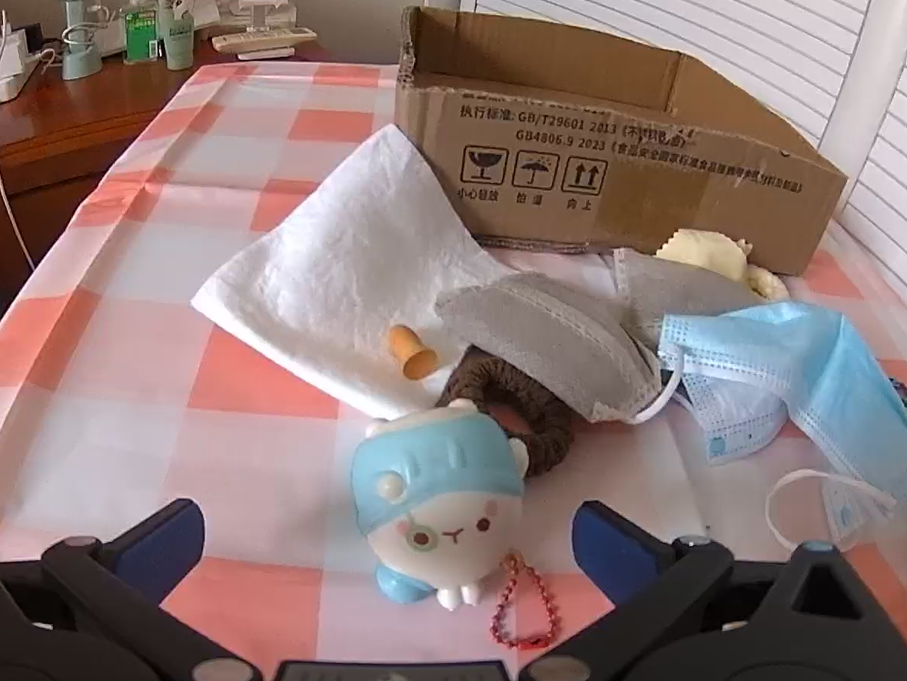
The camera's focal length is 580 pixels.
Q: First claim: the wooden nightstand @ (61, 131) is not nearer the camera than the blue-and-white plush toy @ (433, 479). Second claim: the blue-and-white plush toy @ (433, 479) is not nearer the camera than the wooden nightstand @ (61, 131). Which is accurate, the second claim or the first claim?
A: the first claim
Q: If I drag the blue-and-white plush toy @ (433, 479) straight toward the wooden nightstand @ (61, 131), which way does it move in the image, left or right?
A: left
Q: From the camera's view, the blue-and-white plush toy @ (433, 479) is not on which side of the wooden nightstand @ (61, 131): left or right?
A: left
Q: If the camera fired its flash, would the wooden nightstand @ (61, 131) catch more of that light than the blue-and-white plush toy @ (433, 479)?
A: no
